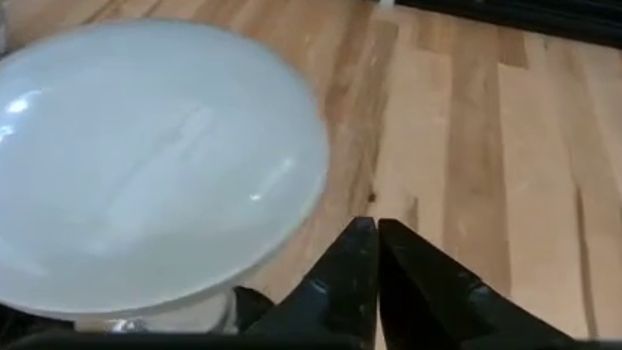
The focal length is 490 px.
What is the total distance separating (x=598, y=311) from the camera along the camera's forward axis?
28.8 cm

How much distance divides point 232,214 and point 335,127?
28.4cm

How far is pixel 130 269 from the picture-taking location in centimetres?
9.6

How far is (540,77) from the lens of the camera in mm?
457

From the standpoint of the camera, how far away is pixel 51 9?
18.36 inches

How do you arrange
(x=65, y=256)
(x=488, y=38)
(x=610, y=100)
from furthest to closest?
(x=488, y=38), (x=610, y=100), (x=65, y=256)

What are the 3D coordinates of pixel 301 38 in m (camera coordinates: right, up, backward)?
(-0.009, 0.134, -0.469)

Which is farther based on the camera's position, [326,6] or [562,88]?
[326,6]

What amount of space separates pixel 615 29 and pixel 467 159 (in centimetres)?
27.8

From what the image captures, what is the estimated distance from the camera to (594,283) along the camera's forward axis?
302 mm

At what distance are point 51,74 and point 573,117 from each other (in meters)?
0.42

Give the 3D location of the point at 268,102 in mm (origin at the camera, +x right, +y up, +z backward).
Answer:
(-11, 18, -122)

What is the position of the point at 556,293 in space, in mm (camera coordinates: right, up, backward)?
(150, -72, -295)

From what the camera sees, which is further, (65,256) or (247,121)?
(247,121)

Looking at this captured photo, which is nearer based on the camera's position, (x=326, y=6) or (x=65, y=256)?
(x=65, y=256)

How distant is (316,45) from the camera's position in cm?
46.3

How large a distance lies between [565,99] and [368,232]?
1.356 ft

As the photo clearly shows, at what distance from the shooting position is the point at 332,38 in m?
0.47

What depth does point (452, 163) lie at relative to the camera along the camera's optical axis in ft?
1.20

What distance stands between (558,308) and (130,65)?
0.28 meters

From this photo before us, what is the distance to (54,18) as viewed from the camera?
457 millimetres

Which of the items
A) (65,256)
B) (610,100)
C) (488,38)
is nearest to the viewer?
(65,256)

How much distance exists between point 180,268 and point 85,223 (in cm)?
2.2
